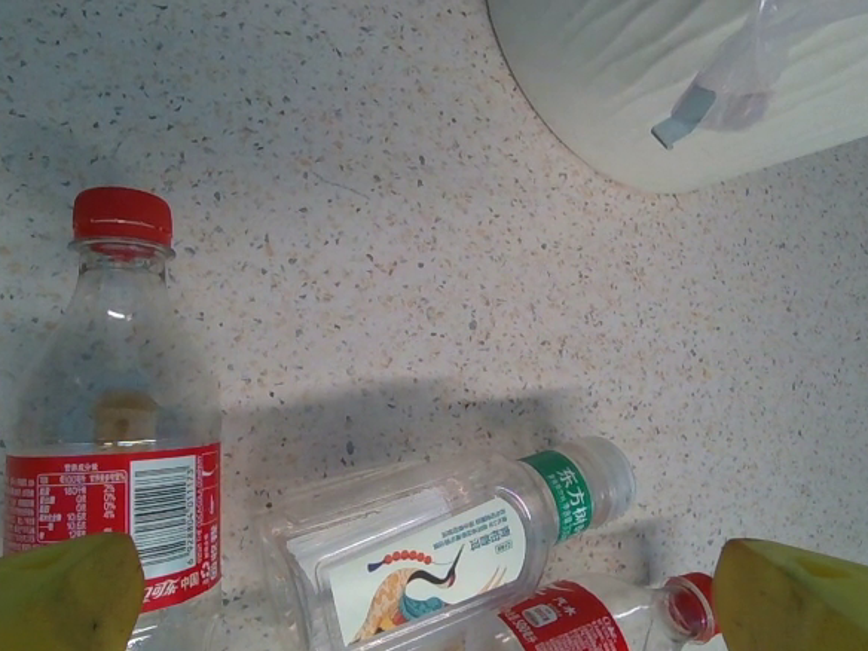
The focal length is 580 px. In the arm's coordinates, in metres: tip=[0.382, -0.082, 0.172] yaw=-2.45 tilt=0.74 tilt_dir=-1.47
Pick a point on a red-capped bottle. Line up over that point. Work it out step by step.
Red-capped bottle: at (115, 430)
Spot straight below the gripper: (251, 484)
Gap right in the image ~ -0.050 m
Gap up in the image ~ 0.022 m
Image right, in the arm's axes = (cos(yaw), sin(yaw)) = (cos(-2.45), sin(-2.45)) = (-0.770, -0.638)
Image up, in the arm's axes = (-sin(yaw), cos(yaw)) = (0.638, -0.770)
Move = gap right * image right + gap up * image up = -0.050 * (-0.770, -0.638) + 0.022 * (0.638, -0.770) = (0.053, 0.015) m
New position = tip + move = (0.382, -0.082) + (0.053, 0.015) = (0.435, -0.067) m
Length of the move = sqrt(0.053**2 + 0.015**2) = 0.055 m
Lined up before the move (within 0.02 m)? 0.055 >= 0.02, so no
